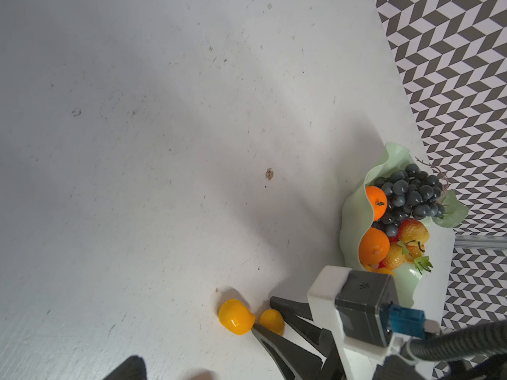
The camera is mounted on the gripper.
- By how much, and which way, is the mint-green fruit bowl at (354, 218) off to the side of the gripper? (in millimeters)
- 128 mm right
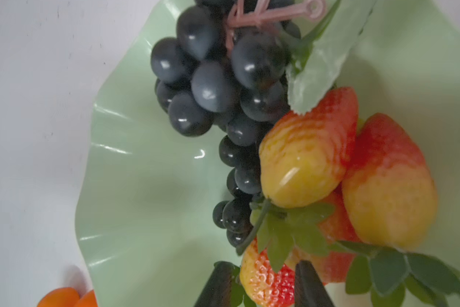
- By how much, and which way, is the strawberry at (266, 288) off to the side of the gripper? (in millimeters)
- 10 mm right
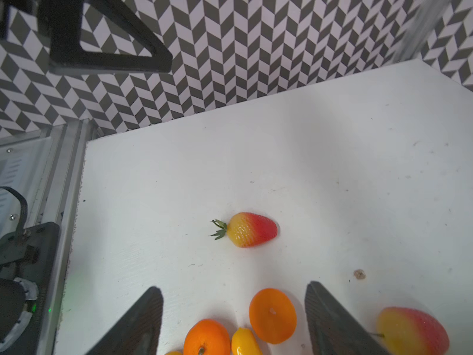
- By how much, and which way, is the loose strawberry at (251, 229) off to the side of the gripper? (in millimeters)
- 42 mm right
